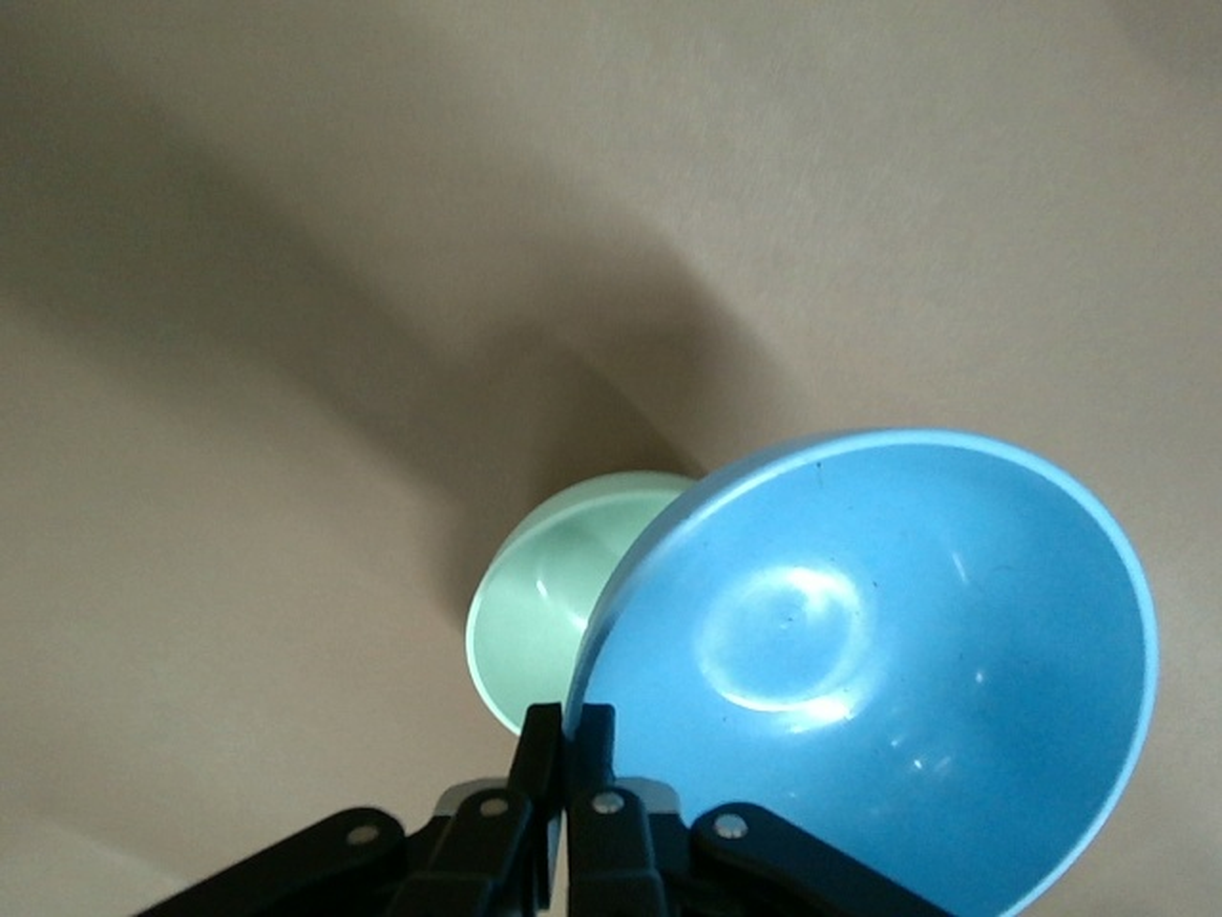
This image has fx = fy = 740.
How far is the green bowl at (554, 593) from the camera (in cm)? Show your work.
Real span: about 10.5 cm
Opposite edges: (485, 704), (621, 472)
Span in the image = sqrt((621 - 485)^2 + (704 - 472)^2) = 269 px
Distance from the camera = focal length * real span / span in the image = 740 * 10.5 / 269 = 28.9 cm
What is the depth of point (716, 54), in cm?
24.9
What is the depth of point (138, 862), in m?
0.401
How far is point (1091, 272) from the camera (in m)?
0.293
